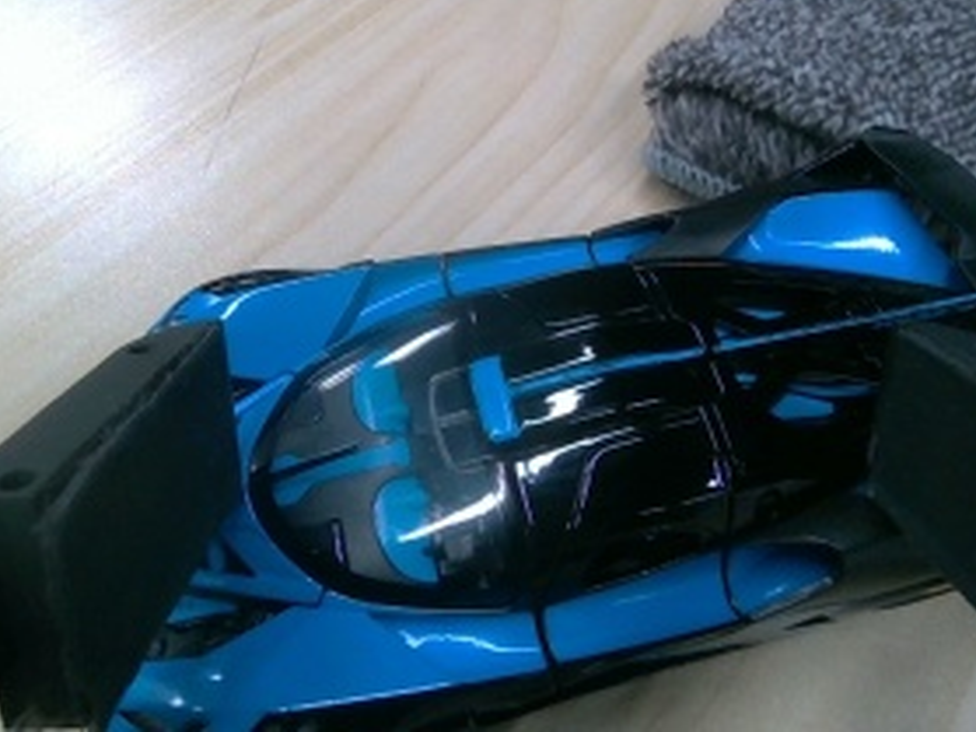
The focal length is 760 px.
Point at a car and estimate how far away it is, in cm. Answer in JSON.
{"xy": [554, 502], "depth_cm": 9.0}
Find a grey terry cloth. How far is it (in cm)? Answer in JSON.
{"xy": [918, 29], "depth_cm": 14.0}
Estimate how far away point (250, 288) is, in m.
0.111
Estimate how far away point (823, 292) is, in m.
0.111
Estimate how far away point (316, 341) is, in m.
0.110
